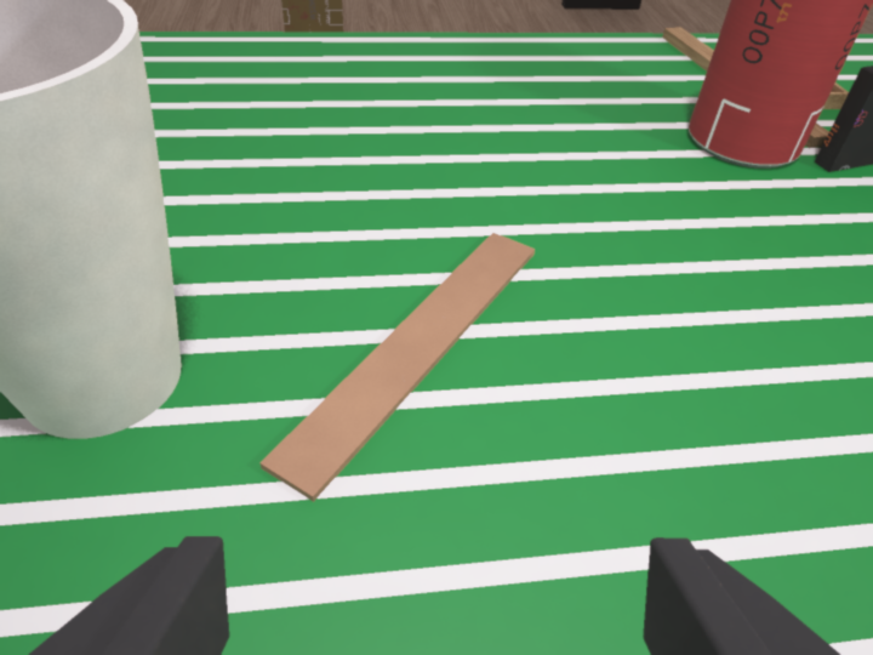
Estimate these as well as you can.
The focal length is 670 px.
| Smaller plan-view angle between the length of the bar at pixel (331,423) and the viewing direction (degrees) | 30 |
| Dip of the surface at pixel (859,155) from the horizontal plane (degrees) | 90 |
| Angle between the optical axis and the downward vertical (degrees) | 46 |
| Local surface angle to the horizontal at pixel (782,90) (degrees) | 90 |
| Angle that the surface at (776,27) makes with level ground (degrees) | 90 |
